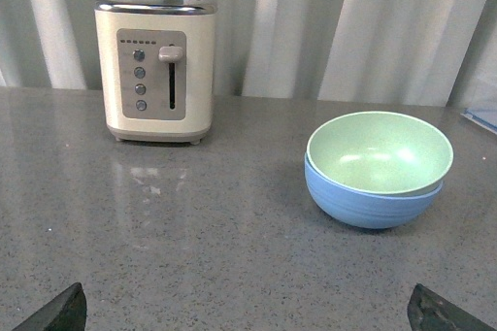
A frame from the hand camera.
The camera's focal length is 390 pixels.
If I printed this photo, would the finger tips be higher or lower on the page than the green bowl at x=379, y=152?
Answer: Lower
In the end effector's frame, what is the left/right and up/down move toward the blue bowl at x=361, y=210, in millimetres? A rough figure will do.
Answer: Right: 133 mm, down: 103 mm
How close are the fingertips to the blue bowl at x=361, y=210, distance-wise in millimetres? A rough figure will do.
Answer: 286 mm
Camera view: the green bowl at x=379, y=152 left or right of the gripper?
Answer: Right
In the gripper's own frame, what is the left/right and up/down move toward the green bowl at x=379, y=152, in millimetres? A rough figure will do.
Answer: Right: 185 mm, down: 86 mm
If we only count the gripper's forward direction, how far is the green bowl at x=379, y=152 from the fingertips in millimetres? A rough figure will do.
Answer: 335 mm
